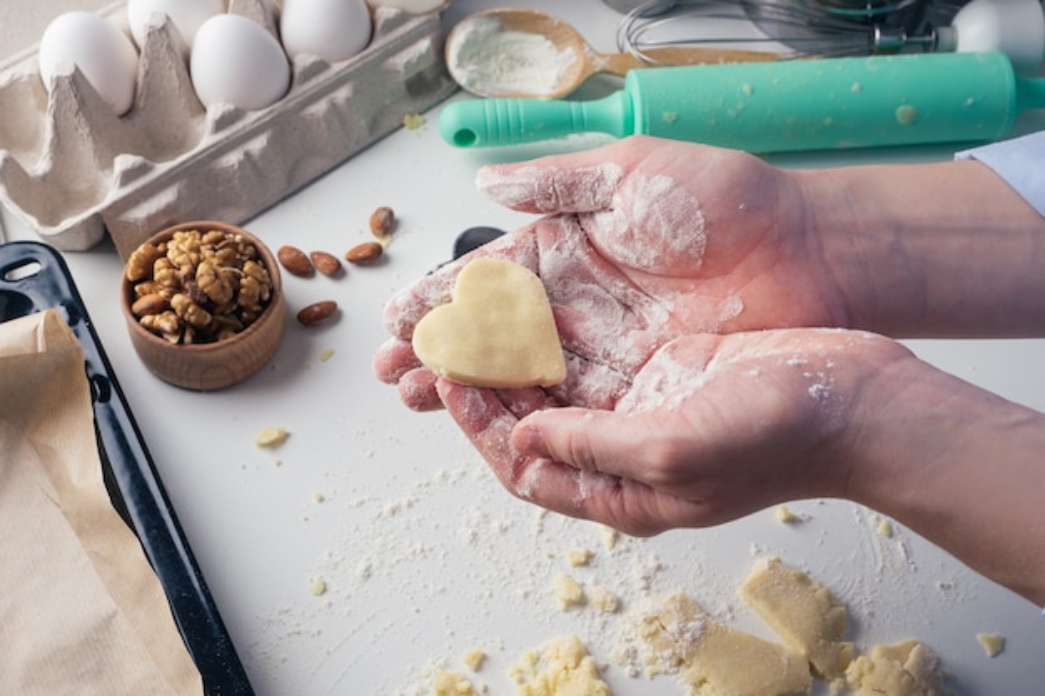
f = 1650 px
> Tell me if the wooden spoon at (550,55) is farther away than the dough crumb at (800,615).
Yes
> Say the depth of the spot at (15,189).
Around 92.0 cm
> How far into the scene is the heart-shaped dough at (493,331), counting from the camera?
Around 79.3 cm
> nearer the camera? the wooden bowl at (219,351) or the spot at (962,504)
The spot at (962,504)
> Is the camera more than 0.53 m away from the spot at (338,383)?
Yes
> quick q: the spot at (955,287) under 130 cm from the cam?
Yes
